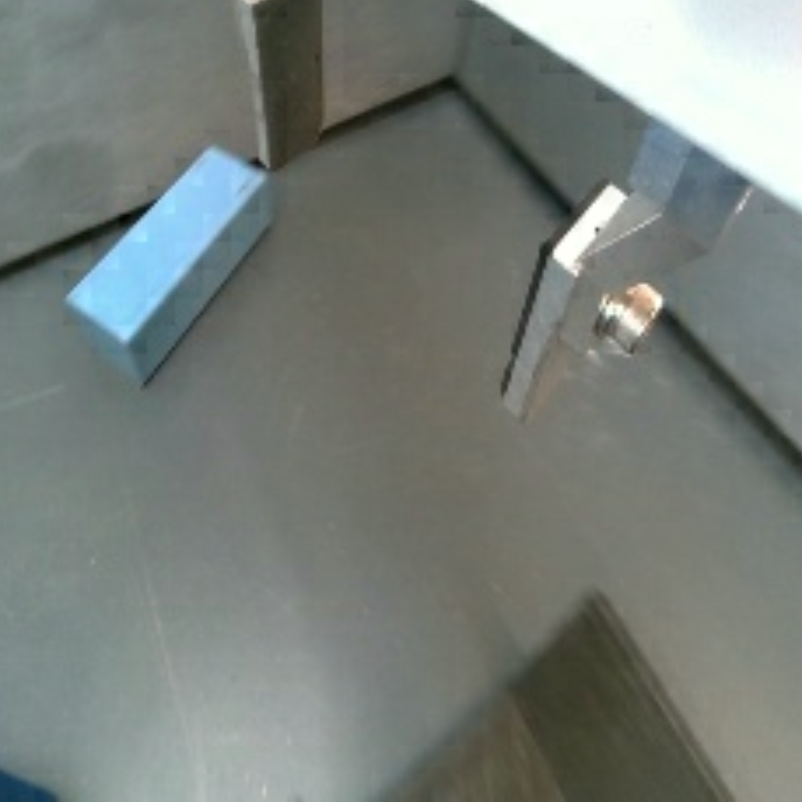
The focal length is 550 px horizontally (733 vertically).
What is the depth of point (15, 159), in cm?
28.1
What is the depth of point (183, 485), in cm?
23.0
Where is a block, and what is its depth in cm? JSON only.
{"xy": [173, 260], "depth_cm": 25.8}
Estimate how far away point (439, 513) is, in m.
0.223
